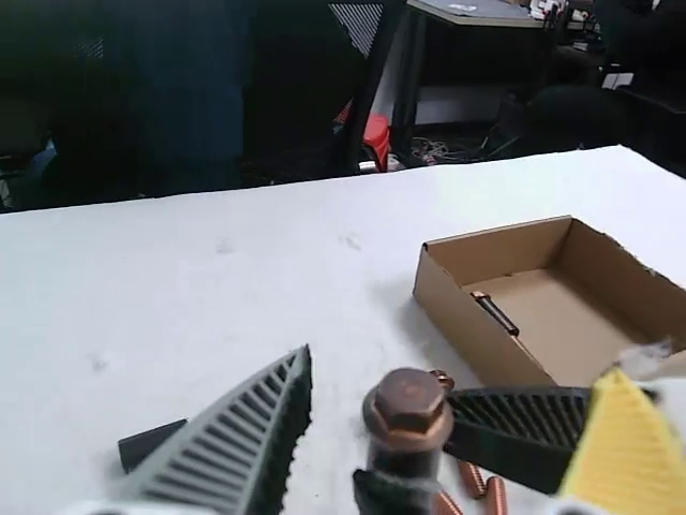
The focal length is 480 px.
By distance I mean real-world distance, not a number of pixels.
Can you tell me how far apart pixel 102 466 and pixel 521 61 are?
242.0 centimetres

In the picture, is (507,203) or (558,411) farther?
(507,203)

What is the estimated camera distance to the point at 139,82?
0.600m

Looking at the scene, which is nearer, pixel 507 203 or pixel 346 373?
pixel 346 373

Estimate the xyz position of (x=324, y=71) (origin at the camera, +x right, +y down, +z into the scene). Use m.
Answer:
(-0.030, -0.278, 0.714)

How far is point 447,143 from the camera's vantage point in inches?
87.28

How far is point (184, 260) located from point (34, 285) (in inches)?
4.50

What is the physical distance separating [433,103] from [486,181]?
5.849ft

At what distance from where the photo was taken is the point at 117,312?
366 mm

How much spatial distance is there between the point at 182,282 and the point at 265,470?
0.333m

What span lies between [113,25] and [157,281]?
348 millimetres

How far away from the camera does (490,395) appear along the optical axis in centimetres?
12.8

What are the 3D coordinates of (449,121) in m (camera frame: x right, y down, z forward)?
(0.503, -0.663, 2.318)

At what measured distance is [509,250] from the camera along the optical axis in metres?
0.417

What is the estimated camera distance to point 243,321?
36.7 centimetres

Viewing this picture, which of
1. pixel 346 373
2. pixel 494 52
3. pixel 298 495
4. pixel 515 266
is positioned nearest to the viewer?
pixel 298 495

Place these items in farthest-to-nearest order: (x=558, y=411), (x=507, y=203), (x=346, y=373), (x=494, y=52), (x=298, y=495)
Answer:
(x=494, y=52), (x=507, y=203), (x=346, y=373), (x=298, y=495), (x=558, y=411)

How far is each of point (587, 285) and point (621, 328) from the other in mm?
52

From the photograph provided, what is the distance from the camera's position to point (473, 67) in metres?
2.196

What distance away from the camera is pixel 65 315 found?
360 mm

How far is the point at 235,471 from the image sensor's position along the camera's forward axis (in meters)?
0.086

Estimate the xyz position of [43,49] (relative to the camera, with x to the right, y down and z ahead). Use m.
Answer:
(-0.362, -0.253, 0.581)
